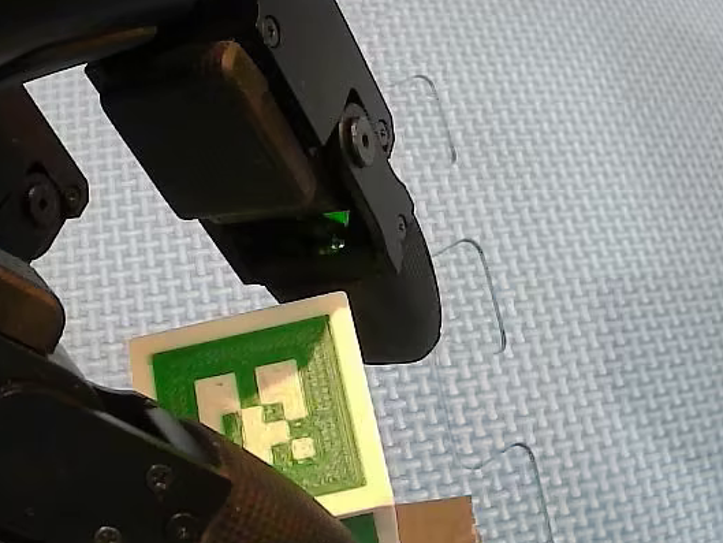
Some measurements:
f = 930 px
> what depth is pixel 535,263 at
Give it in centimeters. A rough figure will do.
26 cm.
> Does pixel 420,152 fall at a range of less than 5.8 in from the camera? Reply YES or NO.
NO.
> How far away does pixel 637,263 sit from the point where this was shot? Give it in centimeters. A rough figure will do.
27 cm.
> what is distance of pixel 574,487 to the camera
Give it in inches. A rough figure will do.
9 in.
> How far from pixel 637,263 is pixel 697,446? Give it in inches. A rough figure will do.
2 in.
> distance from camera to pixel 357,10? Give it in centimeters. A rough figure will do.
30 cm.
